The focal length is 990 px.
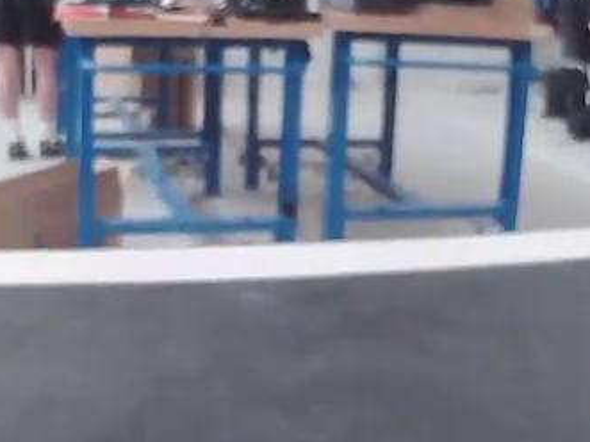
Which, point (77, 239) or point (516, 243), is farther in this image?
point (77, 239)

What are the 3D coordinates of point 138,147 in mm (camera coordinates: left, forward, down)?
(691, 4310, -324)

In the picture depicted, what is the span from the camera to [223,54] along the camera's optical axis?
366.9cm

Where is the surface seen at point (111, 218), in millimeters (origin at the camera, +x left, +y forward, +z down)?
(629, 3349, -6)

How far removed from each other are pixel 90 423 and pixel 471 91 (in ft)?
21.93

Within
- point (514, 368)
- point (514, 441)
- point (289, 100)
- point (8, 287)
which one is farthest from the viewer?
point (289, 100)

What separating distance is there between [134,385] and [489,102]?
643.5 cm

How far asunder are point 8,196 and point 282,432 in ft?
7.87

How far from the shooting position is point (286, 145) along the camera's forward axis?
123.57 inches

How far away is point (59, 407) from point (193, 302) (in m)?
0.27

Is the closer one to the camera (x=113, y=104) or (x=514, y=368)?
(x=514, y=368)

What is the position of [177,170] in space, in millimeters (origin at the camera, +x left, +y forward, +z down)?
(548, 4580, -235)

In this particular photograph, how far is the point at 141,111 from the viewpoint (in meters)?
5.54

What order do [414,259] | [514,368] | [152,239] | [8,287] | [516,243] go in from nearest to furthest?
[514,368] < [8,287] < [414,259] < [516,243] < [152,239]

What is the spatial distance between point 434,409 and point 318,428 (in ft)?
0.33

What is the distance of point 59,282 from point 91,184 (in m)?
2.01

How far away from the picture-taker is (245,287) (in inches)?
40.13

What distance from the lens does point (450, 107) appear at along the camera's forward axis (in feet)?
21.77

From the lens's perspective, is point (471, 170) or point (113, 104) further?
point (113, 104)

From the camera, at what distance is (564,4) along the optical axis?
24.508ft

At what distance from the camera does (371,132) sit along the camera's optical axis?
203.80 inches

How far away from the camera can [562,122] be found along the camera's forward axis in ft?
23.16

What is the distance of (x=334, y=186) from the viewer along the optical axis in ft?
10.33
